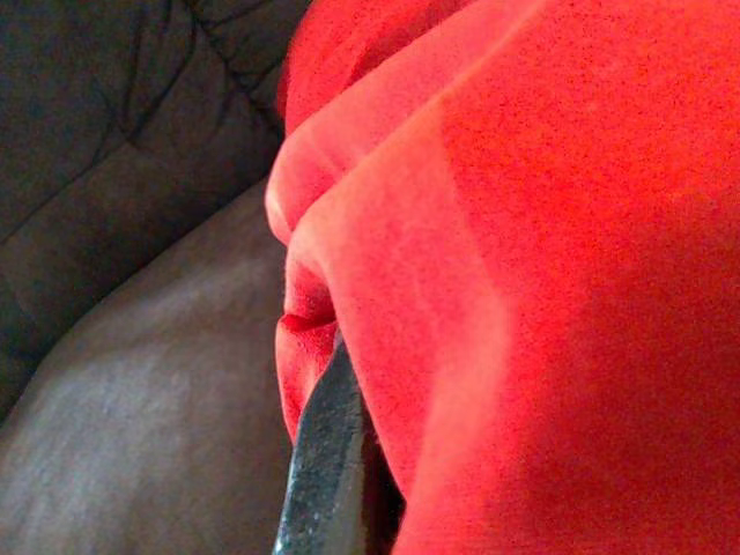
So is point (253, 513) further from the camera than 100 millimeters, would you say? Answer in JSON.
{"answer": true}

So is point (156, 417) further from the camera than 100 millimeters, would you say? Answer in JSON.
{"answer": true}

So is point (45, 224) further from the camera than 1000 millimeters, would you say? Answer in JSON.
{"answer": false}

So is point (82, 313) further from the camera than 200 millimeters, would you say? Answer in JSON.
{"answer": true}

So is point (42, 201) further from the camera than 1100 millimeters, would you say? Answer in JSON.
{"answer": false}

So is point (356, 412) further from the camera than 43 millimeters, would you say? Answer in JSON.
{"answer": true}

